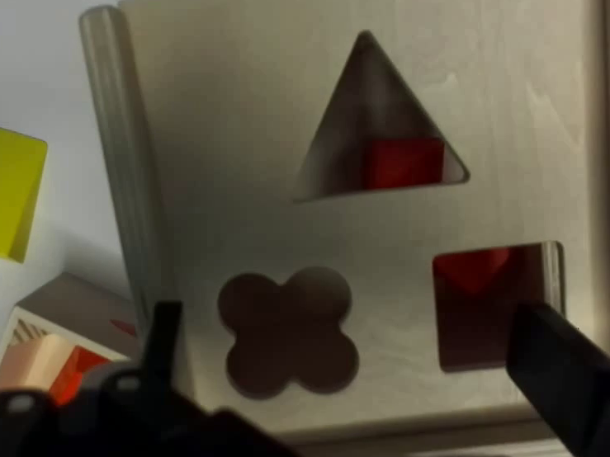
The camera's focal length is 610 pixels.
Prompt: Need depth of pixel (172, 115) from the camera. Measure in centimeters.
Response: Somewhere near 16.0 centimeters.

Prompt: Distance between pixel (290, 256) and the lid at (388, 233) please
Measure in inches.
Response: They're about 1.1 inches apart.

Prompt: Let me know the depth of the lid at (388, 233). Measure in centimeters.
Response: 16.8 centimeters.

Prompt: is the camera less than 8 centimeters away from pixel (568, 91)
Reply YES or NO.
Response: NO

